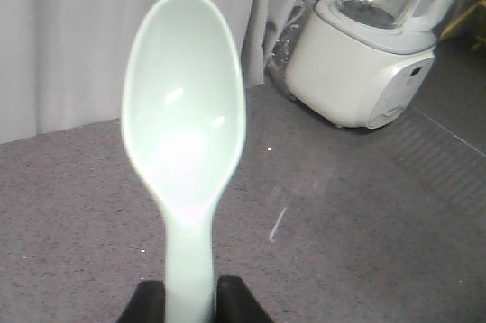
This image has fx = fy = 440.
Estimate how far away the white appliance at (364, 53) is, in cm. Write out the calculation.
True size ≈ 22.8 cm
Edge pixels: (302, 33), (427, 73)
Apparent size = √((427 − 302)² + (73 − 33)²) = 131 px
Distance = focal length × true size / apparent size = 440 × 22.8 / 131 = 76.6 cm
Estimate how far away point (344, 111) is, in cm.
78.3
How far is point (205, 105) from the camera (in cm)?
15.0
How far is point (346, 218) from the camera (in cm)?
65.8
